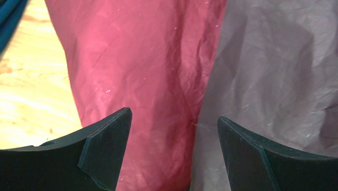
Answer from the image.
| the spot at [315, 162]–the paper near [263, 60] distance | 19 centimetres |
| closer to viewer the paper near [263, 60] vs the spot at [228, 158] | the spot at [228, 158] |
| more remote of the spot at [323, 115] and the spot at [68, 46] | the spot at [68, 46] |
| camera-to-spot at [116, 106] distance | 24 centimetres |
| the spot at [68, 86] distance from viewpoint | 25 centimetres |
